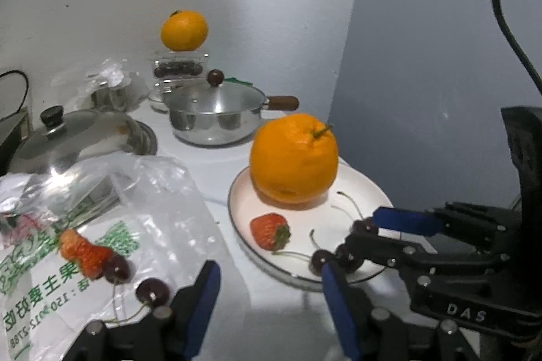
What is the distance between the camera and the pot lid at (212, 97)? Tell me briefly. Measured from the camera, the pot lid at (212, 97) is 33.9 centimetres away.
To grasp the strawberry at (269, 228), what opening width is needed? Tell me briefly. From the image, the width of the strawberry at (269, 228) is estimated at 3.2 centimetres.
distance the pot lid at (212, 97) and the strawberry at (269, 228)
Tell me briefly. The pot lid at (212, 97) and the strawberry at (269, 228) are 24.7 centimetres apart.
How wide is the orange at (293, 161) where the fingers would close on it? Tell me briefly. The real width of the orange at (293, 161) is roughly 8.7 centimetres.
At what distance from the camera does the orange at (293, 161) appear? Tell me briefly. The orange at (293, 161) lies at roughly 21.3 centimetres from the camera.
